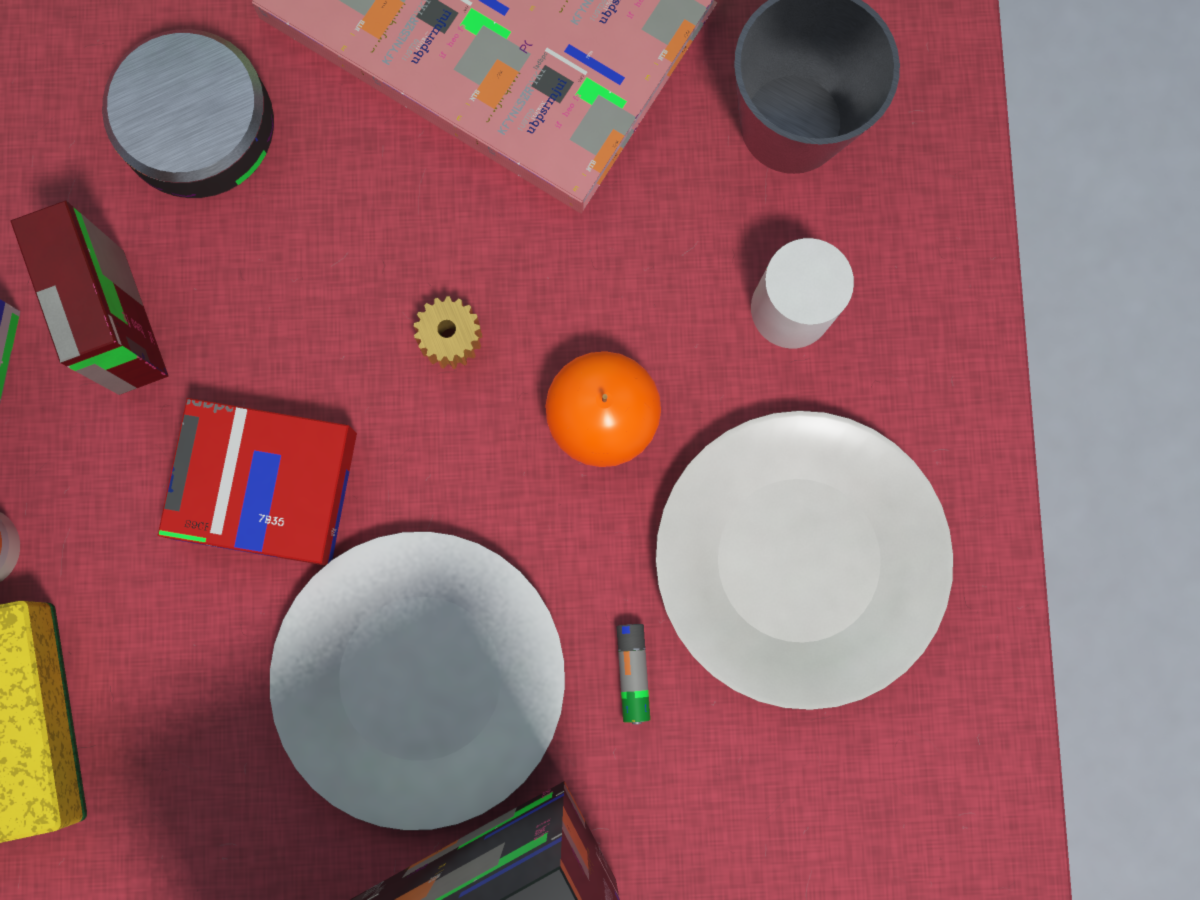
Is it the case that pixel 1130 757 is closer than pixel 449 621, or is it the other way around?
pixel 449 621

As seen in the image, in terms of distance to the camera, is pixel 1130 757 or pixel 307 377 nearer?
pixel 307 377

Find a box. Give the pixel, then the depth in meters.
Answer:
[89,299], 0.657 meters

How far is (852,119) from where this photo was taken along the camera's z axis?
0.74m

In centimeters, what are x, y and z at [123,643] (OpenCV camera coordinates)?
(-25.0, 10.1, 72.2)

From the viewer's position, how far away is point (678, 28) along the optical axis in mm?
753

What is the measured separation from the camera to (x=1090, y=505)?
135.6 centimetres

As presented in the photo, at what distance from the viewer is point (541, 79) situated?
0.75 meters

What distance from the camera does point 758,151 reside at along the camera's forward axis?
2.447 ft

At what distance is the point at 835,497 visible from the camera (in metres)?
0.74

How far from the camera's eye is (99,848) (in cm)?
70.8

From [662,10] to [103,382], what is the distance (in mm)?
358

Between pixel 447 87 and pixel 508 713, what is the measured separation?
336 millimetres

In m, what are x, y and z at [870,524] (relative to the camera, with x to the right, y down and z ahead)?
(0.144, 0.040, 0.735)

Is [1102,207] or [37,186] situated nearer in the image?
[37,186]

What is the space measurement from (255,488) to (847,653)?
31.8 centimetres

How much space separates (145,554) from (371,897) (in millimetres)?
217

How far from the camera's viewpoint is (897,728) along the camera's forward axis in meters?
0.72
